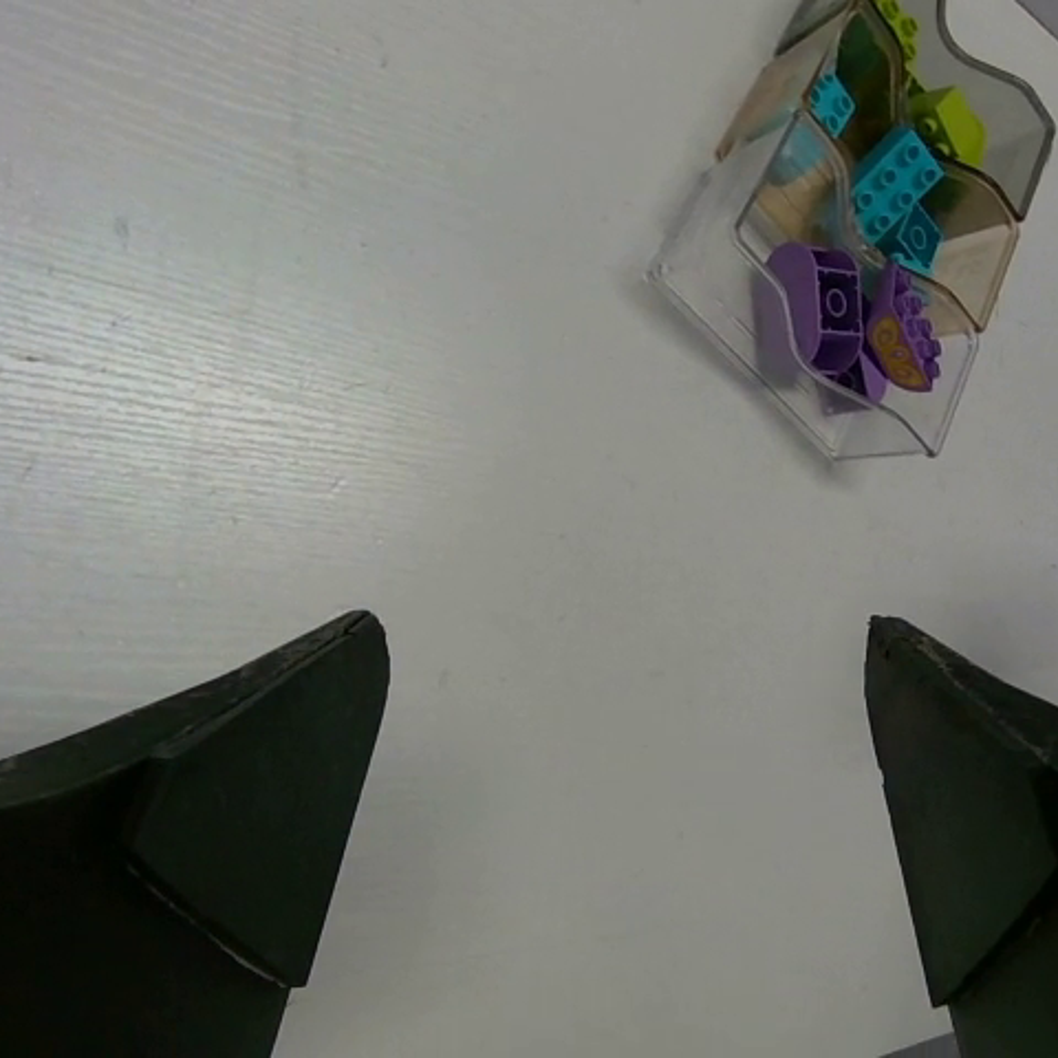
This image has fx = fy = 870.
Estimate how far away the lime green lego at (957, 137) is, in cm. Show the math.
Actual size ≈ 5.0 cm
Endpoints: (926, 93), (977, 166)
Size in pixels = √((977 - 926)² + (166 - 93)²) = 89 px
Distance = focal length · actual size / size in pixels = 870 · 5.0 / 89 = 48.9 cm
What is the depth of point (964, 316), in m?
0.45
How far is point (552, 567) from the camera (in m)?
0.37
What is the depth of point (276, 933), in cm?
10.7
